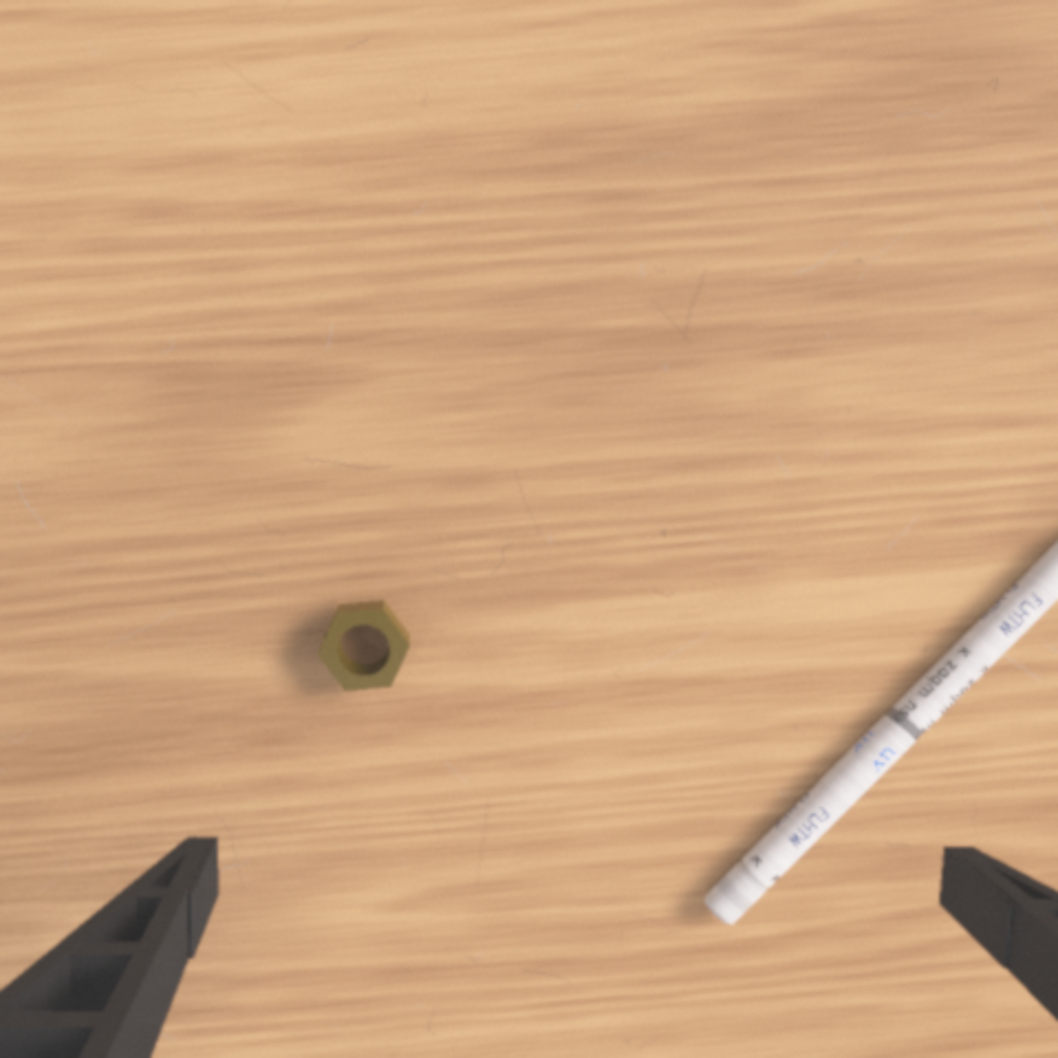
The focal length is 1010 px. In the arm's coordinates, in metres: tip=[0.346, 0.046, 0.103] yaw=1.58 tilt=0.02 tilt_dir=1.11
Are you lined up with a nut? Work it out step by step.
Nut: at (355, 671)
Spot straight below the gripper: (508, 671)
Offset right in the image ≈ -0.037 m
Offset up in the image ≈ 0.002 m
Image right, in the arm's axes = (cos(yaw), sin(yaw)) = (cos(1.58), sin(1.58)) = (-0.009, 1.000)
Image up, in the arm's axes = (-sin(yaw), cos(yaw)) = (-1.000, -0.009)
Move = offset right * image right + offset up * image up = -0.037 * (-0.009, 1.000) + 0.002 * (-1.000, -0.009) = (-0.002, -0.037) m
Target = tip + move = (0.346, 0.046) + (-0.002, -0.037) = (0.344, 0.009) m
Distance to move = sqrt((-0.002)^2 + (-0.037)^2) = 0.037 m
Lined up (within 0.02 m)? 0.037 >= 0.02, so no
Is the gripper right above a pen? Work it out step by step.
Pen: at (911, 715)
Spot straight below the gripper: (508, 671)
Offset right in the image ≈ 0.098 m
Offset up in the image ≈ -0.007 m
Image right, in the arm's axes = (cos(yaw), sin(yaw)) = (cos(1.58), sin(1.58)) = (-0.009, 1.000)
Image up, in the arm's axes = (-sin(yaw), cos(yaw)) = (-1.000, -0.009)
Move = offset right * image right + offset up * image up = 0.098 * (-0.009, 1.000) + (-0.007) * (-1.000, -0.009) = (0.006, 0.098) m
Target = tip + move = (0.346, 0.046) + (0.006, 0.098) = (0.352, 0.144) m
Distance to move = sqrt(0.006^2 + 0.098^2) = 0.098 m
Lined up (within 0.02 m)? 0.098 >= 0.02, so no
